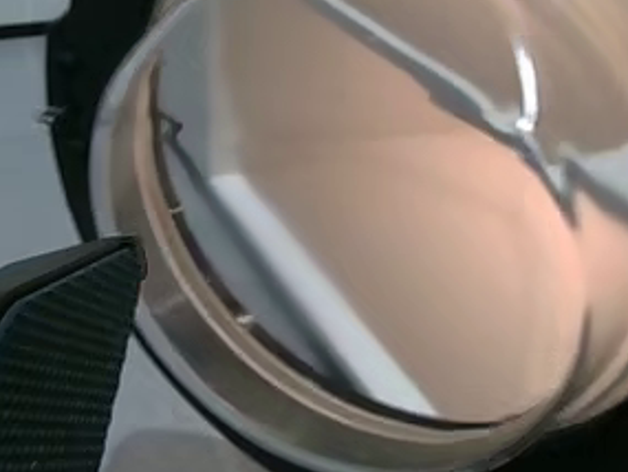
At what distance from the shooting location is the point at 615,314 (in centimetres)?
34.5

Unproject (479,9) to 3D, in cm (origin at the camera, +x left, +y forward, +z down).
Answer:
(-6.3, 31.9, -8.6)

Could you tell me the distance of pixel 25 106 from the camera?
152.1cm

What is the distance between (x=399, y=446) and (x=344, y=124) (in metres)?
0.158

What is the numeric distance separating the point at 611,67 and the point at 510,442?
16.3 centimetres

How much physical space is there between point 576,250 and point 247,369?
187 mm

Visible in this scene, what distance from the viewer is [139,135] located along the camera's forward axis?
0.402 metres

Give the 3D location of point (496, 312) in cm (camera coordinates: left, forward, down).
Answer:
(-7.9, 36.8, 3.3)

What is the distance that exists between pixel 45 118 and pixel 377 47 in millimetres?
240

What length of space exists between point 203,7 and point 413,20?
0.291ft

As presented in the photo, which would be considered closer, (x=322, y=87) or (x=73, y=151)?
(x=322, y=87)

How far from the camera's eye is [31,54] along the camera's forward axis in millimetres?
1748

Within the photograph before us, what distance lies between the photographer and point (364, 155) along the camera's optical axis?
1.208ft

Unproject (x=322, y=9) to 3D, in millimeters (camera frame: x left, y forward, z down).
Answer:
(-4, 344, -90)

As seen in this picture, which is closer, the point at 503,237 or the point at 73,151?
the point at 503,237

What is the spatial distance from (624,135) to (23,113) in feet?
4.375

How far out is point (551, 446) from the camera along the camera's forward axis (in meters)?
0.435

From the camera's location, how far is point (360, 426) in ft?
1.403

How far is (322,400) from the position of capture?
1.436 feet

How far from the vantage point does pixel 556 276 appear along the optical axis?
344mm
